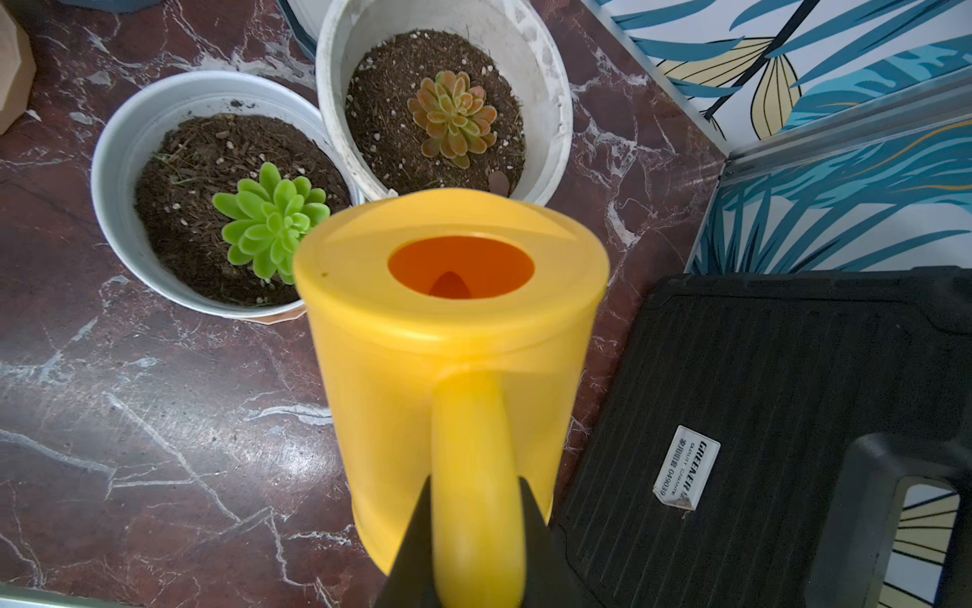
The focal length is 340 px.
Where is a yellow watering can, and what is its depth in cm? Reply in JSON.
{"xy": [430, 319], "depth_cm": 7.1}
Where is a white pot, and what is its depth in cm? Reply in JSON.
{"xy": [194, 93], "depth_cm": 19.5}
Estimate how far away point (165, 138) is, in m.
0.20
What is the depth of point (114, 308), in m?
0.27
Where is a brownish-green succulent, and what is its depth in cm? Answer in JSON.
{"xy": [450, 110], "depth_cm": 23.7}
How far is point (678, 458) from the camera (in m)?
0.32
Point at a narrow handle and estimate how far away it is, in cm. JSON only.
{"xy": [477, 514], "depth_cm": 5.6}
